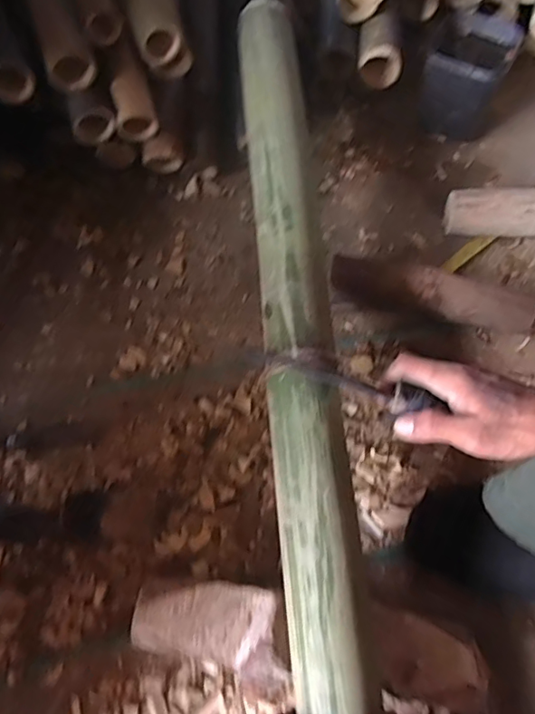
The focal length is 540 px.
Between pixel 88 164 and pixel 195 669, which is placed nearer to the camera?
pixel 195 669

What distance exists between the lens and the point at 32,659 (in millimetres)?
549

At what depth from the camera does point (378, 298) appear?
0.68 m

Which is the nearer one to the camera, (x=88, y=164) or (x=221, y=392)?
(x=221, y=392)

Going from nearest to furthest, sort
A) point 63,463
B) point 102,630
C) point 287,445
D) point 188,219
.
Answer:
point 287,445 < point 102,630 < point 63,463 < point 188,219

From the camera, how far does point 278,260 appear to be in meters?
0.55

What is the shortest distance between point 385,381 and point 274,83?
372 mm

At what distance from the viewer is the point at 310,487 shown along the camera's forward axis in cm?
46.5

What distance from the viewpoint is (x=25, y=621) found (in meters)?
0.56

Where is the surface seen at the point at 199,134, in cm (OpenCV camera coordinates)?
(-9.7, -31.9, 77.9)

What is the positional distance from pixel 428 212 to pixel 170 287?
0.38 meters

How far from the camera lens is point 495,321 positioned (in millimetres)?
640

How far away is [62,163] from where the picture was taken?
2.645 ft

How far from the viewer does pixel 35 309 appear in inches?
29.00

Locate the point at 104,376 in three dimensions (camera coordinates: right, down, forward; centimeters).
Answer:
(-20.9, 2.5, 69.7)

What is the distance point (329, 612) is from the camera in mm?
428

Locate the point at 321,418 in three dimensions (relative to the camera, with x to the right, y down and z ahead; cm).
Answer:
(4.9, 5.5, 48.8)

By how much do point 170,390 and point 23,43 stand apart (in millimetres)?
461

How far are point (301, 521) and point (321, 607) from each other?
0.226 ft

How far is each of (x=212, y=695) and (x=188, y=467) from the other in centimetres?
23.0

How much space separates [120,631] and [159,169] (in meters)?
0.58

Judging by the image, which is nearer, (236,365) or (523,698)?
(523,698)

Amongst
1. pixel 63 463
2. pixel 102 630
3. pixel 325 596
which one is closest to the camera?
pixel 325 596
